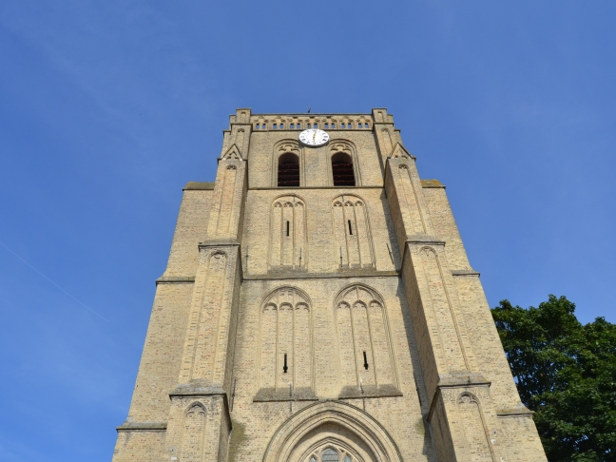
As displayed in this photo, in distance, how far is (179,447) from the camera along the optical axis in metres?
11.5

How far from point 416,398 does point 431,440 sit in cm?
123

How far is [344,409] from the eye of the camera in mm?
13940

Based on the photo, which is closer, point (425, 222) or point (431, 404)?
point (431, 404)

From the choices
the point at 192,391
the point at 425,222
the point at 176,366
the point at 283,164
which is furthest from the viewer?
the point at 283,164

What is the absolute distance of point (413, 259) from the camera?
16.0 m

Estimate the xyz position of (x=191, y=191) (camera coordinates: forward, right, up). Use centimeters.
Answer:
(2092, -462, 157)

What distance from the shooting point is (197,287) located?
1487cm

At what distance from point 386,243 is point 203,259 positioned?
6673mm

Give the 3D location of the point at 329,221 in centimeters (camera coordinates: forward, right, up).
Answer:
(1988, 82, 38)

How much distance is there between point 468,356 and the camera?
13.3 meters

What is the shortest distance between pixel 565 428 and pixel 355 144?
14.4 m

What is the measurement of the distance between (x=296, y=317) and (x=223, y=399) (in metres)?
4.42

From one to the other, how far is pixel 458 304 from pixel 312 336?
14.5 ft

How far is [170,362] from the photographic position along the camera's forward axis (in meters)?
14.9

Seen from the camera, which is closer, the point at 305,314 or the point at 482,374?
the point at 482,374

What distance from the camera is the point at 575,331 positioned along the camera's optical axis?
19.6m

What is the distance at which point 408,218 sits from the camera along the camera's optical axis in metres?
17.7

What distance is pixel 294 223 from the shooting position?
65.1 feet

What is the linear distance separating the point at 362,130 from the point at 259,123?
5086 millimetres

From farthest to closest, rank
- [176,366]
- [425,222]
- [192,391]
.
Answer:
1. [425,222]
2. [176,366]
3. [192,391]

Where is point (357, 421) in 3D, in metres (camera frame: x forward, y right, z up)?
(13.70, 1.31, -5.00)

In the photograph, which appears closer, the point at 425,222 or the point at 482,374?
the point at 482,374
